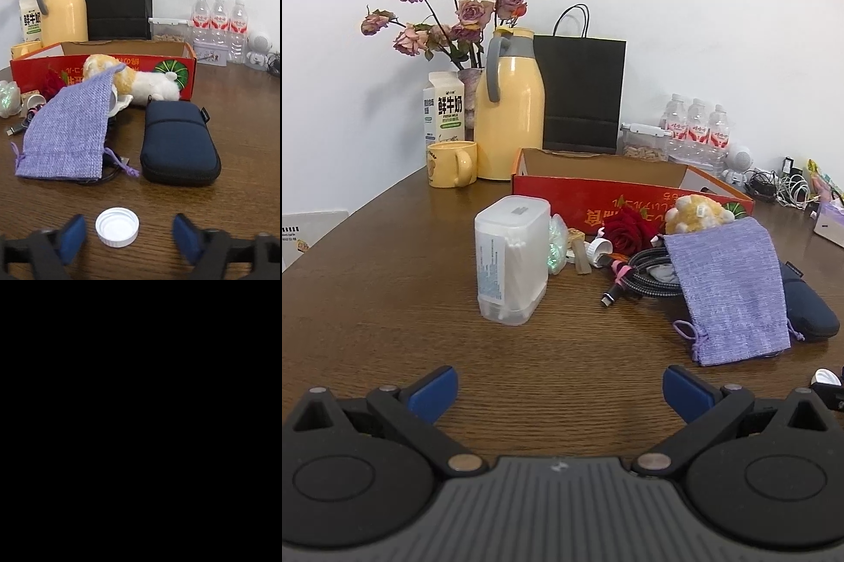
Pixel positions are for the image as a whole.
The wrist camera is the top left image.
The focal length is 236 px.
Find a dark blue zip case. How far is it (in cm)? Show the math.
Position in the image: (176, 144)
Edges: (142, 143), (213, 143)
Span in the image = 213 − 142 = 71 px
True span ≈ 6.8 cm
Distance = focal length × true span / span in the image = 236 × 6.8 / 71 = 22.6 cm
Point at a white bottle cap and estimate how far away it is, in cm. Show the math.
Position in the image: (117, 227)
Edges: (95, 227), (139, 227)
Span in the image = 139 − 95 = 44 px
True span ≈ 3.0 cm
Distance = focal length × true span / span in the image = 236 × 3.0 / 44 = 16.1 cm
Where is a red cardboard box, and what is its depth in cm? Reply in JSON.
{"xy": [28, 71], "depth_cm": 37.2}
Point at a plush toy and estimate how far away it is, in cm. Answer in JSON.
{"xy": [145, 82], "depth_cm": 30.3}
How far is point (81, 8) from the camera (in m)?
0.556
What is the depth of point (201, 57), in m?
0.622
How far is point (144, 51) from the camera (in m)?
0.529
